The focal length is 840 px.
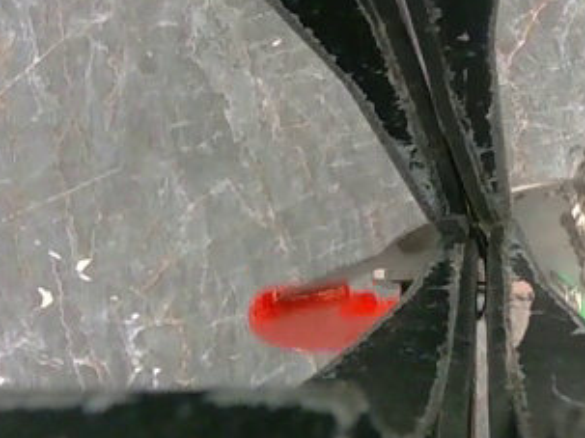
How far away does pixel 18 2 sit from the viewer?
53.5 cm

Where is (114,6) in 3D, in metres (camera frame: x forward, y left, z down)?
(0.515, 0.101, -0.125)

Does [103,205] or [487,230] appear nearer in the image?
[487,230]

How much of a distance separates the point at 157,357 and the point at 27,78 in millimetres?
182

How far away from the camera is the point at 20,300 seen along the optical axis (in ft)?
1.626

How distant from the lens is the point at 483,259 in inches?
4.97

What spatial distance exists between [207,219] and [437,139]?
36.6cm

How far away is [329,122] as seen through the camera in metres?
0.461

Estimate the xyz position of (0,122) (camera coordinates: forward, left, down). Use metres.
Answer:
(0.521, 0.160, -0.057)

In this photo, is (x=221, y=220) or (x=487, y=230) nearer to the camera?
(x=487, y=230)

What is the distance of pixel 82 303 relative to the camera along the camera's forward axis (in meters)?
0.484

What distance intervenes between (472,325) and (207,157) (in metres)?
0.386

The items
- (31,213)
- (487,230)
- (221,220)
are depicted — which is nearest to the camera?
(487,230)

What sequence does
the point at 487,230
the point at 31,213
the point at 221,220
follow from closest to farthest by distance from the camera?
the point at 487,230 < the point at 221,220 < the point at 31,213

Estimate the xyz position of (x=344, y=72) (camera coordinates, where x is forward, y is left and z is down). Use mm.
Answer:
(100, -6, -18)

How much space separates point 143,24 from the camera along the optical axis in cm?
50.7

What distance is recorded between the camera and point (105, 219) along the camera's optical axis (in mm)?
490

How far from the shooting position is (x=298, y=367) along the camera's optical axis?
1.447 ft

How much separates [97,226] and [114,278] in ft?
0.102

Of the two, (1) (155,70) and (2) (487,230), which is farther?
(1) (155,70)

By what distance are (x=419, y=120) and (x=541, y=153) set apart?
33.4 cm

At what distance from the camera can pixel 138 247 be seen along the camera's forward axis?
1.577ft

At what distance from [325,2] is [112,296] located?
0.405 metres
